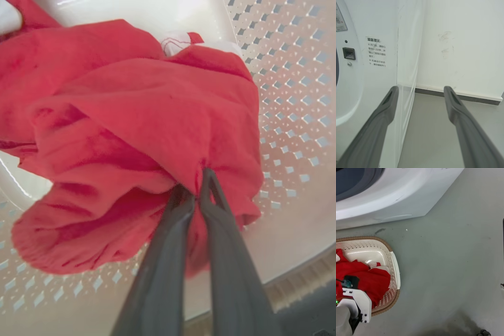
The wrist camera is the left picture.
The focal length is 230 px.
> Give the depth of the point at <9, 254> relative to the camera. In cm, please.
19.4 cm
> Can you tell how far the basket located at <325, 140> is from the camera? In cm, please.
14.7 cm
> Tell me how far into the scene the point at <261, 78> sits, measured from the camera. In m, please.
0.206 m
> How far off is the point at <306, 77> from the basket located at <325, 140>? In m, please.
0.049 m
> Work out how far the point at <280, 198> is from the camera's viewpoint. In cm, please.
16.2 cm
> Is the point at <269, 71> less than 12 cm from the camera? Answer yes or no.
no
